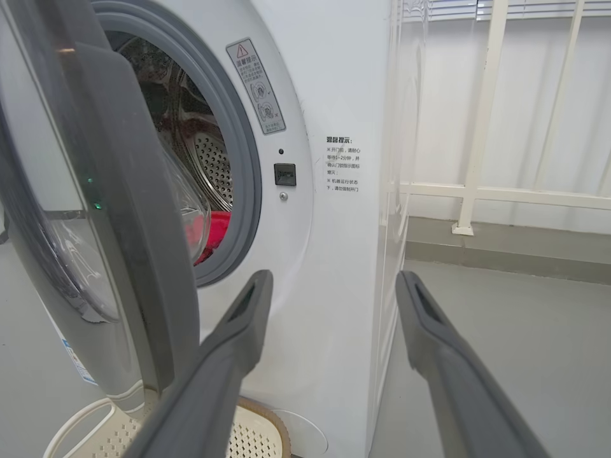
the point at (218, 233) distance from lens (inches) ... 18
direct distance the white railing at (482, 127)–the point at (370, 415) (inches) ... 33
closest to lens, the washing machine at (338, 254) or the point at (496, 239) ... washing machine at (338, 254)
